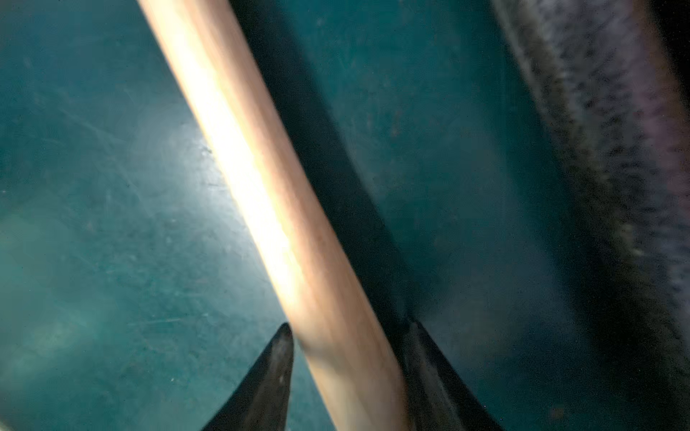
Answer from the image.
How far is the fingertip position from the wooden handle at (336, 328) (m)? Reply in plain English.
The gap between the jaw tips and the wooden handle at (336, 328) is about 0.025 metres.
